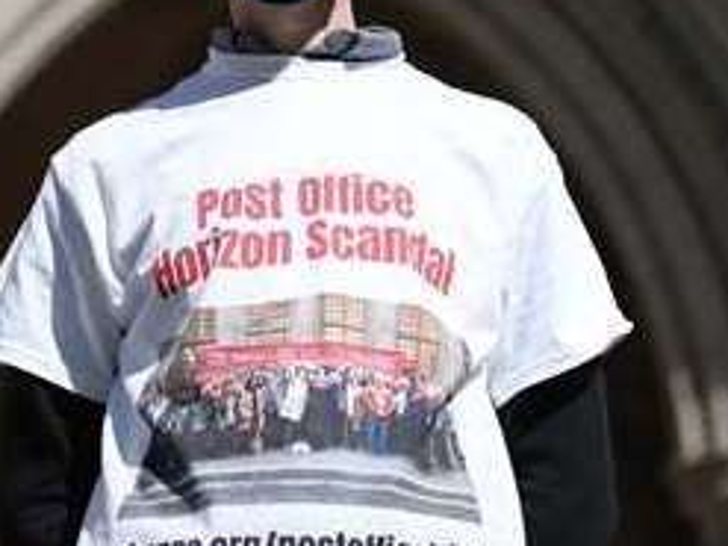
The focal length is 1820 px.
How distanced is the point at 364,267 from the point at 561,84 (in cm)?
662

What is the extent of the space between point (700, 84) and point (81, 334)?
6.38 m

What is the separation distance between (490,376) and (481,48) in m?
6.69

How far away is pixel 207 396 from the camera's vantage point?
1.50m

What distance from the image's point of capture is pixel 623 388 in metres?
10.8

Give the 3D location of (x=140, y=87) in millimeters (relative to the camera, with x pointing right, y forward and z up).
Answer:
(-1320, 10647, 1094)

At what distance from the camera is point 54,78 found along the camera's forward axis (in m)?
10.4

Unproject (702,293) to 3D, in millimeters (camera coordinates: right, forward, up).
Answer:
(1391, 7631, -81)

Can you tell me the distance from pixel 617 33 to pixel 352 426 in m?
6.66

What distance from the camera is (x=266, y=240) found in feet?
5.14

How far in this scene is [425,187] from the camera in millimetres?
1631

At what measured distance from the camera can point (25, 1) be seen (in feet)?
26.5

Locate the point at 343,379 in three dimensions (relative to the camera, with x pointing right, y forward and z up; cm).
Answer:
(-2, 149, -9)

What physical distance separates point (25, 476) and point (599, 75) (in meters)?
6.62

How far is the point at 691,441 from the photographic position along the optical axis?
7.54 metres

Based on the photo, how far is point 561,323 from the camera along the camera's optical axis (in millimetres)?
1636

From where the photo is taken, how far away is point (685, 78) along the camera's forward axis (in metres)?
7.77

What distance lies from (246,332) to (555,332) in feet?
0.95
